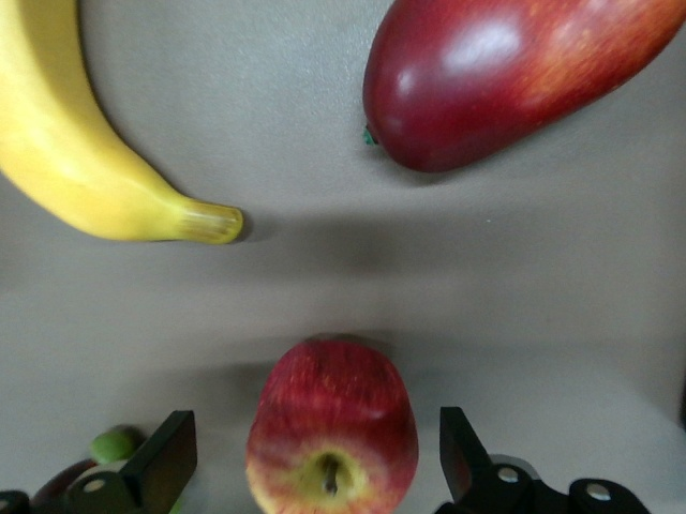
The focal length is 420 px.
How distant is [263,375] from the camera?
0.207 meters

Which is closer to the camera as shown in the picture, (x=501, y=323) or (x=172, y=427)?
(x=172, y=427)

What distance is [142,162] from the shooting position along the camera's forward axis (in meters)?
0.169

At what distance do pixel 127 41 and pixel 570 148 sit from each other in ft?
0.615

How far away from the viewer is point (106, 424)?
21.7 cm

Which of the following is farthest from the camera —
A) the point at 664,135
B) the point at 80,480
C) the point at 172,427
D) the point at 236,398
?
the point at 236,398

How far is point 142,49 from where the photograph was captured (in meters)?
0.167

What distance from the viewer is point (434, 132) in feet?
0.416

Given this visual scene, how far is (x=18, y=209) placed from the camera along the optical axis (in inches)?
7.32

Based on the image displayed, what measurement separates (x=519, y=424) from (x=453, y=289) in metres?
0.083

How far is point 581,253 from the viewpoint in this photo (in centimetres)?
18.6

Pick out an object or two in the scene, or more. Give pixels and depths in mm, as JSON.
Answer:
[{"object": "apple", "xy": [333, 439], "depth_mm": 147}]

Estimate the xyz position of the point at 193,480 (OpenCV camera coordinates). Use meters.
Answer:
(-0.084, 0.120, 0.226)

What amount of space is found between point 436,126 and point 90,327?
185 mm

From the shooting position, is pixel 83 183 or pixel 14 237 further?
pixel 14 237

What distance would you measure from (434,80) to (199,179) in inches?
4.30

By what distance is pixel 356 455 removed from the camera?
0.149m

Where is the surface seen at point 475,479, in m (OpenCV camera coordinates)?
(0.033, 0.056, 0.107)
